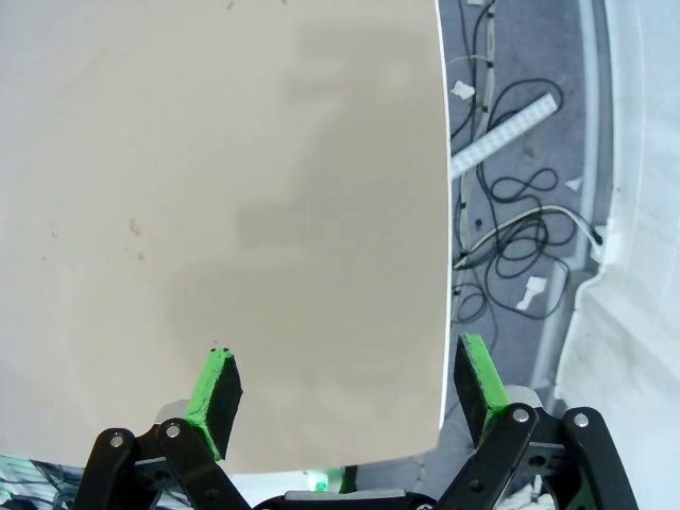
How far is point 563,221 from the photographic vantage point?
1.26 metres

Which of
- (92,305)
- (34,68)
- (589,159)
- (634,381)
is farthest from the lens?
(589,159)

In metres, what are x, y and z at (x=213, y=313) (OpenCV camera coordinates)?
(-0.098, 0.040, 0.284)

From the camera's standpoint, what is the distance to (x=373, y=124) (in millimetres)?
238

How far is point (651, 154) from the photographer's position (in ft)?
2.88

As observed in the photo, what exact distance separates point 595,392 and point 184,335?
151.9 cm

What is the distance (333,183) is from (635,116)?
4.128 ft

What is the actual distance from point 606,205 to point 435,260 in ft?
4.50

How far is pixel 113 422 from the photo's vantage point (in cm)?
32.8

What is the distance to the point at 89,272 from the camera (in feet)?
0.85

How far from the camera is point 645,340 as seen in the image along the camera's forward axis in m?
0.94

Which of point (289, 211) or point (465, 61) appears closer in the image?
point (289, 211)

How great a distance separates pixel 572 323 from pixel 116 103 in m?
1.71

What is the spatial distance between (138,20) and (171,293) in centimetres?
19.9

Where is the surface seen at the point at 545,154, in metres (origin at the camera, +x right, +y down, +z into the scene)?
(0.703, -0.371, 1.157)

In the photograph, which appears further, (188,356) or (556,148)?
(556,148)

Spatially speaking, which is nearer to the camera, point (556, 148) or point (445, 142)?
point (445, 142)

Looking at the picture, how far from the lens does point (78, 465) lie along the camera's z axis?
1.178 ft

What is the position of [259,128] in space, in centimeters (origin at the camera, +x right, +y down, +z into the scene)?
(-5.2, -8.6, 23.1)

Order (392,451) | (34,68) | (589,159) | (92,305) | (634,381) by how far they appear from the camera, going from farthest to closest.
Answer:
1. (589,159)
2. (634,381)
3. (392,451)
4. (92,305)
5. (34,68)

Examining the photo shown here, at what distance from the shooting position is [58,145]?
214 millimetres

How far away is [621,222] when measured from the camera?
1085mm

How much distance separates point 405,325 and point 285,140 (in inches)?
6.80
